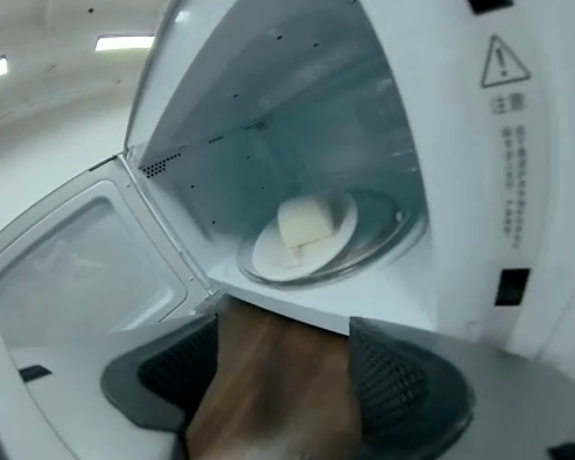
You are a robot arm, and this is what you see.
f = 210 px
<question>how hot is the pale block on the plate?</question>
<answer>Can't tell from a photo.</answer>
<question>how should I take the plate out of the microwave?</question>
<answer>Grip it by the rim and keep it level so the pale block on it doesn't slide off.</answer>
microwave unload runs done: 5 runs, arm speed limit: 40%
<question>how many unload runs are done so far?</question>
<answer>5 runs</answer>
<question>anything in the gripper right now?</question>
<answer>No, it looks empty.</answer>
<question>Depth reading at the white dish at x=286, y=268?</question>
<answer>20.1 centimetres</answer>
